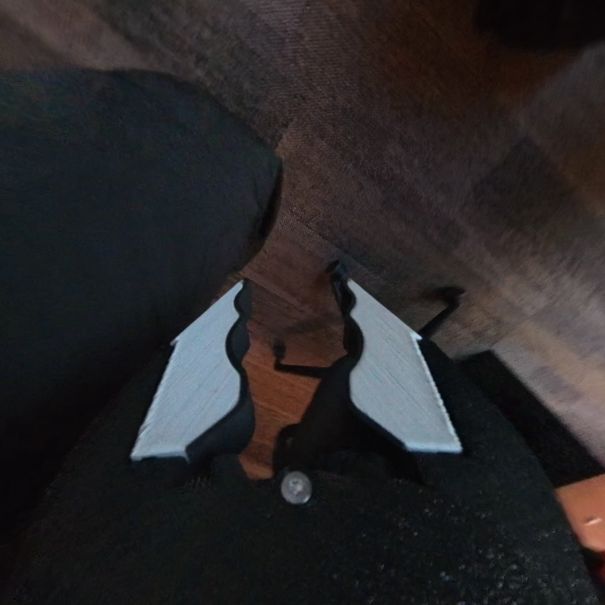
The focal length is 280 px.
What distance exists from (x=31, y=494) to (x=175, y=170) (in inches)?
6.06

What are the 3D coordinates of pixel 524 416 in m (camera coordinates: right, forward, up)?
(0.666, 0.829, -0.346)

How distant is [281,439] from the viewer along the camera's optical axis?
2.227 feet

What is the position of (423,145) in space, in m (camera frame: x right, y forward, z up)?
(0.312, 0.735, 0.405)

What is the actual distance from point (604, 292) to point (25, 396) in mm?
1369

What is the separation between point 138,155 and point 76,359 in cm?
9.8

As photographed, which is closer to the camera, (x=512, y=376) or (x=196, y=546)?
(x=196, y=546)

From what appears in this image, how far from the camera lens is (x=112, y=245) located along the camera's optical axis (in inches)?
4.58

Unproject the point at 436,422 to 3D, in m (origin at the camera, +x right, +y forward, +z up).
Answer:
(0.033, 0.068, -0.030)

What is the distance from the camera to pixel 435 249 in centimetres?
86.6

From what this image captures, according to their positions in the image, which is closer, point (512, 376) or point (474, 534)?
point (474, 534)

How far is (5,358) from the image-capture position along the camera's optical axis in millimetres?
85

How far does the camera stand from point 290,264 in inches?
35.43

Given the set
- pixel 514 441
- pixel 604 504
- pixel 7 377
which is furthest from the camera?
pixel 604 504

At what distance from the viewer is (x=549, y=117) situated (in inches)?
27.66

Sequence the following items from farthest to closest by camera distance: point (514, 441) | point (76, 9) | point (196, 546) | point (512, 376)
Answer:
1. point (512, 376)
2. point (76, 9)
3. point (514, 441)
4. point (196, 546)

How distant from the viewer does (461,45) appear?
2.104 feet

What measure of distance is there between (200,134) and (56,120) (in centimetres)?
7.2

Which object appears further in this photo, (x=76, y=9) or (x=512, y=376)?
(x=512, y=376)

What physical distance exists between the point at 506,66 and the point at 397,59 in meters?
0.252

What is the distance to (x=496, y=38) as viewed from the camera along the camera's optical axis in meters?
0.635

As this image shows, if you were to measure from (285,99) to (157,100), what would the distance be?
0.663m

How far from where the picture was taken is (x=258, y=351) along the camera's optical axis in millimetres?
1078
